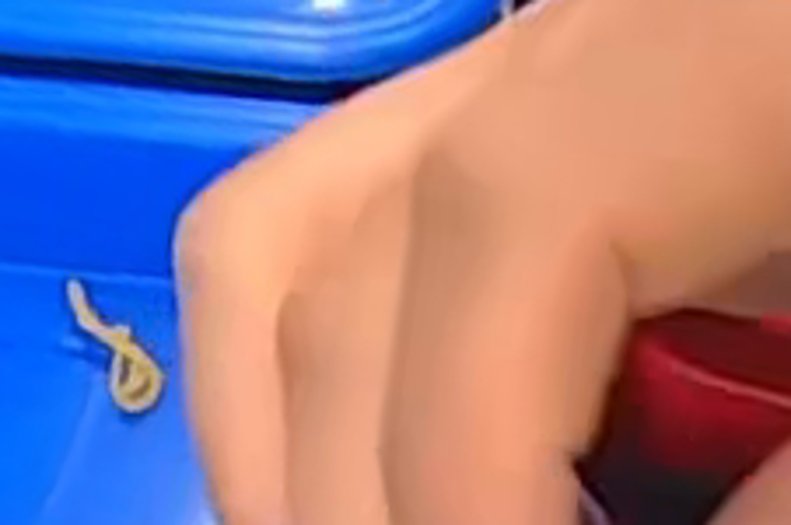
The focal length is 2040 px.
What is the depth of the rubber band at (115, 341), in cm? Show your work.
Endpoints: (73, 280), (143, 417)
Actual size ≈ 2.4 cm
Size in pixels = √((143 − 73)² + (417 − 280)²) = 154 px
Distance from the camera = focal length × actual size / size in pixels = 2040 × 2.4 / 154 = 31.8 cm
